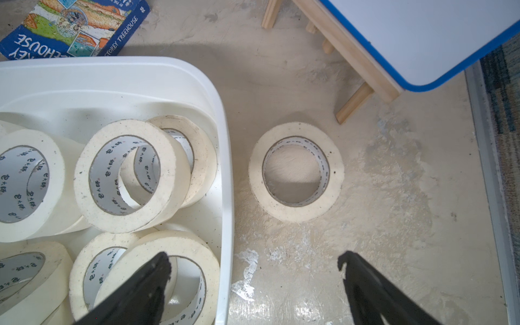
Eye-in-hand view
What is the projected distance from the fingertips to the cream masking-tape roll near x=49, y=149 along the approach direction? 0.127 m or so.
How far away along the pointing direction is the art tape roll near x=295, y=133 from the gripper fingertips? Something like 0.157 m.
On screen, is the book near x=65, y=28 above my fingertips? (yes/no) Yes.
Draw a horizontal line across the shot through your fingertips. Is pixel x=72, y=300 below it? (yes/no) Yes.
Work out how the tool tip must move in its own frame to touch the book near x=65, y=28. Go 0.308 m left, 0.135 m up and 0.282 m forward.
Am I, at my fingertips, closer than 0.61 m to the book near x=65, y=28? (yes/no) yes
